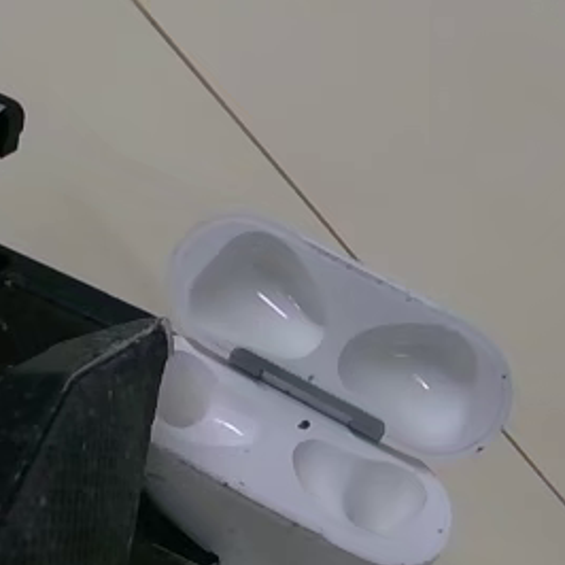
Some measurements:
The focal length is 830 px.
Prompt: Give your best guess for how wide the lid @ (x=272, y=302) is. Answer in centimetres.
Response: Around 2.2cm across.

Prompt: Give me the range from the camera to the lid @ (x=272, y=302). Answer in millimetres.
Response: Depth: 129mm.

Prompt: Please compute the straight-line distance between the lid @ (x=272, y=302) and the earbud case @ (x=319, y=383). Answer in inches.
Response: That's roughly 0.6in.

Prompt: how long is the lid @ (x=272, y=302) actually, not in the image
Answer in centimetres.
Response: I'd guess 5.5cm.

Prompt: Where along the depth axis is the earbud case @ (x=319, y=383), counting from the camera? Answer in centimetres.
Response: It's roughly 12.2cm from the lens.

